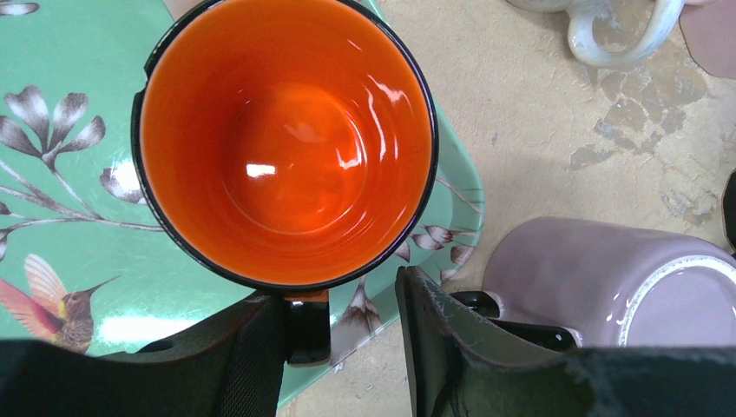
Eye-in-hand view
Prompt: Reading the image from right to left, which do you come to first, the mug @ (x=285, y=117) or the handle @ (x=588, y=52)?
Response: The handle

Prompt: For the handle @ (x=588, y=52) and the mug @ (x=285, y=117) to be equally far from the camera by moving only the handle @ (x=588, y=52), should the handle @ (x=588, y=52) go toward the camera or away from the camera?
Response: Toward the camera

Prompt: Scanning upward from the bottom edge of the image, which of the mug @ (x=285, y=117) or the handle @ (x=588, y=52) do you hit last?
Response: The handle

Prompt: If you widened the canvas to add room next to the mug @ (x=285, y=117) on the side away from the handle @ (x=588, y=52), which edge would you extend, left or right?
Response: Left

Prompt: Does the mug @ (x=285, y=117) miss out on being the less distant of it and the handle @ (x=588, y=52) from the lens?
Response: No

Prompt: In photo terms, if a rope tied to the green floral tray @ (x=106, y=288) is pulled rightwards, does the green floral tray @ (x=106, y=288) move toward the centre or away from the centre?
Response: Toward the centre

